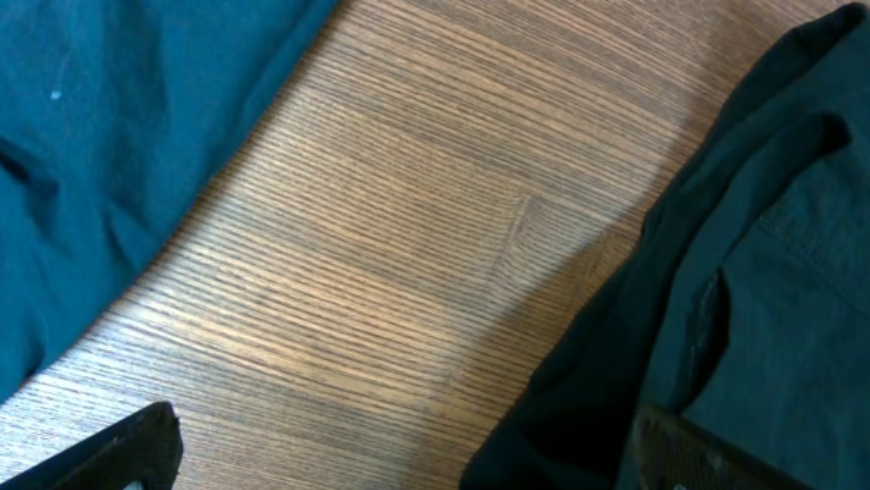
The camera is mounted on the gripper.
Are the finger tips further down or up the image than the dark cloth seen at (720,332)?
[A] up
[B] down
[B]
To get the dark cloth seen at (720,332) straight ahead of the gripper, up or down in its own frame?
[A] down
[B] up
[A]
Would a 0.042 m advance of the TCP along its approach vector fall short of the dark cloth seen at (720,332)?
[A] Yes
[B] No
[A]
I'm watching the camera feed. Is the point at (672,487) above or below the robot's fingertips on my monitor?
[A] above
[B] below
[B]
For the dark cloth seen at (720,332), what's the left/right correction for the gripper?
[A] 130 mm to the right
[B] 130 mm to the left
[A]
